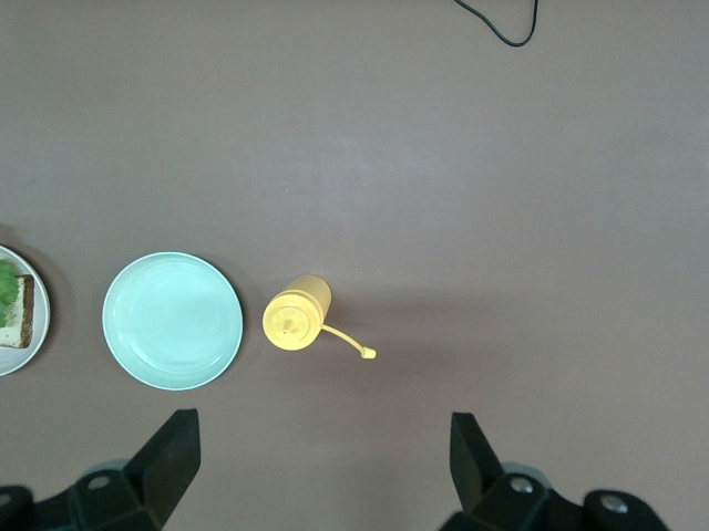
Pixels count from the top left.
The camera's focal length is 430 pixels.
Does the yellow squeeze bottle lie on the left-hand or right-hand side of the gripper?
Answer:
left
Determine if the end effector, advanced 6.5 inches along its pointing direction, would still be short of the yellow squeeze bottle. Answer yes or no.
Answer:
yes
